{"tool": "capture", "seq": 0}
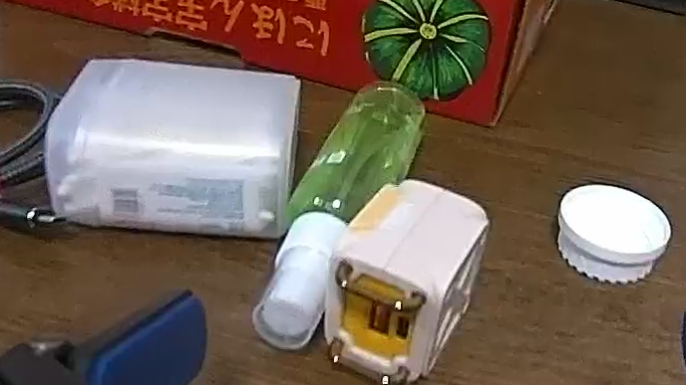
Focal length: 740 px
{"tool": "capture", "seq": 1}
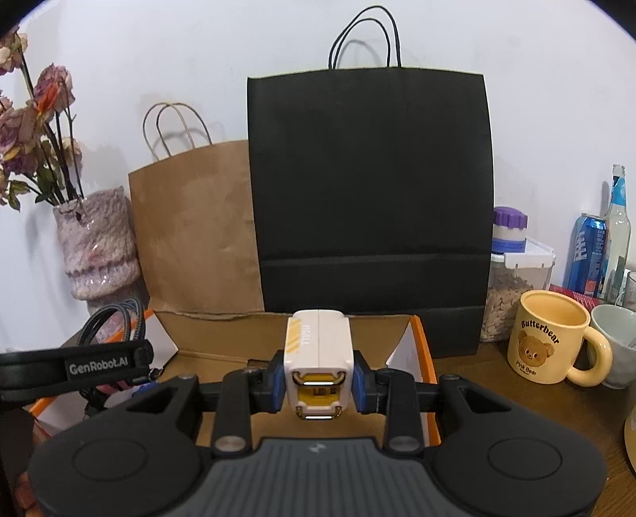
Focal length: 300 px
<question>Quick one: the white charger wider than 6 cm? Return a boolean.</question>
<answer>False</answer>
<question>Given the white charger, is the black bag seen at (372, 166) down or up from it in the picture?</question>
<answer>up</answer>
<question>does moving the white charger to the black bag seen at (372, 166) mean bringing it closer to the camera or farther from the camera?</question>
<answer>farther</answer>
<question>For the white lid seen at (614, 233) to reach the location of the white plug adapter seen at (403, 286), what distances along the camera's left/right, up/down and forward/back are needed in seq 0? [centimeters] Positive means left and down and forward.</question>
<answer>[7.1, 0.3, -7.0]</answer>
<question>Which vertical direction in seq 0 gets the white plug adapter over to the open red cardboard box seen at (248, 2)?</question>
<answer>up</answer>
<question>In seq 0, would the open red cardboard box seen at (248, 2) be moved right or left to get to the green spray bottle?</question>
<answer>right</answer>
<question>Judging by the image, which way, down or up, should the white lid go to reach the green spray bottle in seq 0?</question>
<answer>up</answer>
